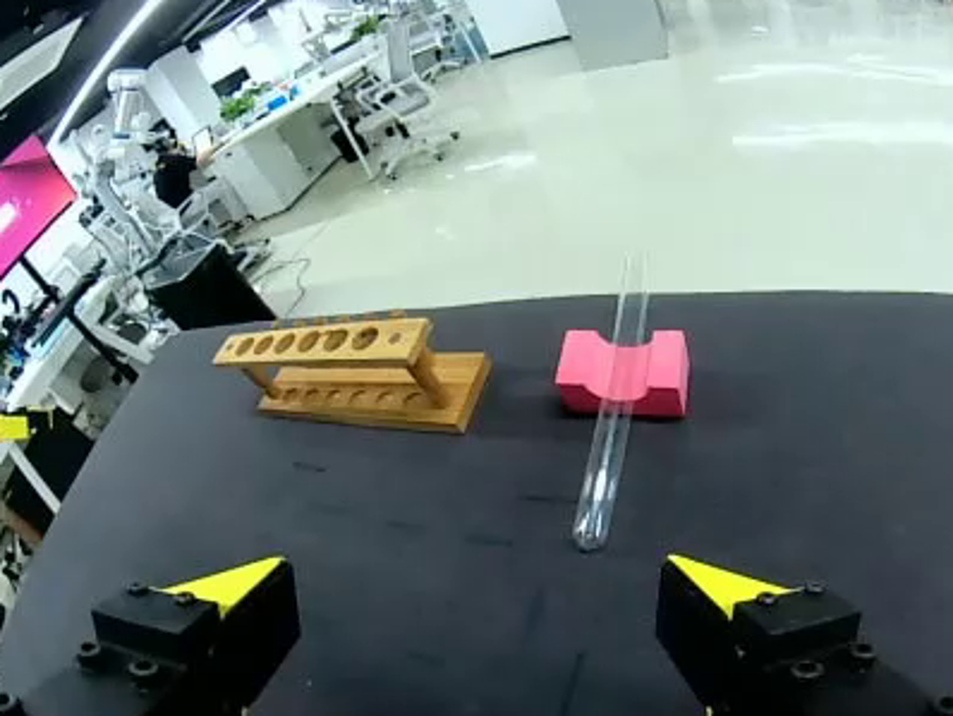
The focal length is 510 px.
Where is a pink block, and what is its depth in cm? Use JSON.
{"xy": [652, 369], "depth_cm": 29.5}
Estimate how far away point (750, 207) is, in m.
1.634
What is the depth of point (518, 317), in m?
0.427
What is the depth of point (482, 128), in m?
3.062
